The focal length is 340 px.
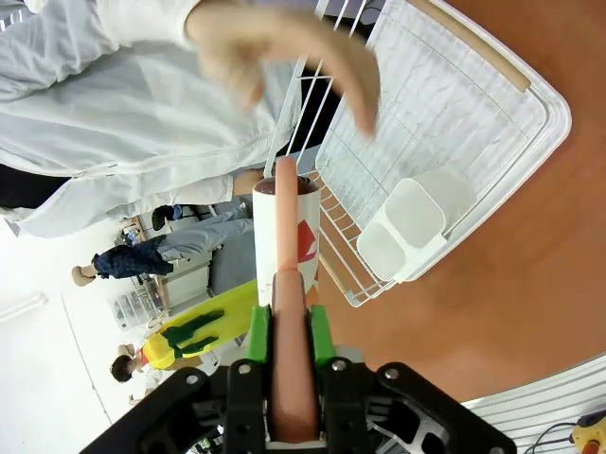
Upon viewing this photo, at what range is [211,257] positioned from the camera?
572.0 centimetres

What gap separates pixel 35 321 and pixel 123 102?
5.64 m

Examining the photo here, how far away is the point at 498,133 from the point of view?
15.24 inches

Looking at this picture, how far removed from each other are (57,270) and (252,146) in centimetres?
525.2

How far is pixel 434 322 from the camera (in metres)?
0.62

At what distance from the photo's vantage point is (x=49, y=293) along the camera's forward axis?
14.593ft

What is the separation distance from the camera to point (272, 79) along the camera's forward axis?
25.35 inches

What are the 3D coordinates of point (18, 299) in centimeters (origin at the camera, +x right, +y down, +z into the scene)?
(-451.0, 104.0, 401.3)

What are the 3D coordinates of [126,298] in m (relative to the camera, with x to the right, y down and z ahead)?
(-3.190, 1.166, 5.554)

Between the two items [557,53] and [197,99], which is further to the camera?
[197,99]

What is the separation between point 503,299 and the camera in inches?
18.36

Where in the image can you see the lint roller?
(300, 241)

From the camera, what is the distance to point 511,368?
1.568ft

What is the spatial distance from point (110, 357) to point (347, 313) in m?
5.11

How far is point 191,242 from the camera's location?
3002 millimetres

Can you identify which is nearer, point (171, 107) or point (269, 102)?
point (171, 107)

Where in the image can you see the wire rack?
(454, 123)

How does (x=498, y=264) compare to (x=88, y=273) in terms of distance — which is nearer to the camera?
(x=498, y=264)

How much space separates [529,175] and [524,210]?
0.05 meters
